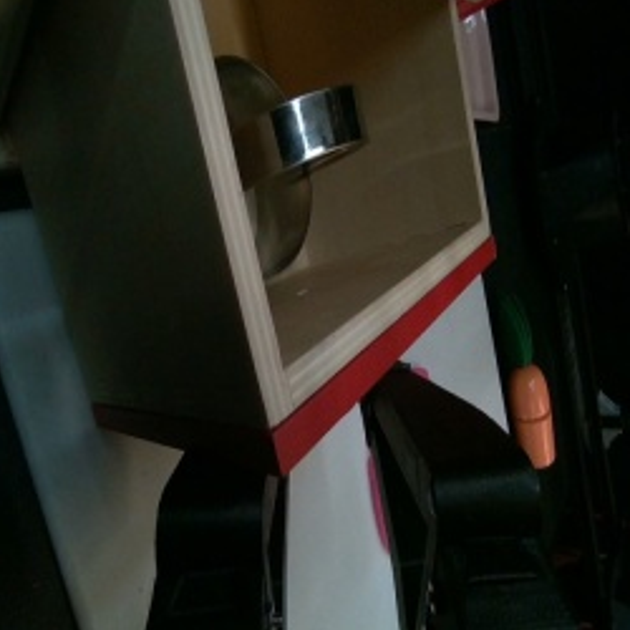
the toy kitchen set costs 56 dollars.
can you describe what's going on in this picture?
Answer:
a black gripper is reaching up from the bottom of a dim, tilted view towards a wooden box with an open front and red trim. inside the box there's a shiny metal thing, and a toy carrot lies off to the right. there's a white surface below the box with something pink on it.
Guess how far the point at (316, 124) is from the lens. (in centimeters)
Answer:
13.2
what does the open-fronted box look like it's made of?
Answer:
wood, probably plywood
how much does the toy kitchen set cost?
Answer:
it costs 56 dollars.
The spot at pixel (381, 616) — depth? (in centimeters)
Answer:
26.4
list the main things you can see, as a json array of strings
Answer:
["open-fronted wooden box with red trim", "shiny metal object", "toy carrot", "black gripper fingers", "white surface", "pink object"]
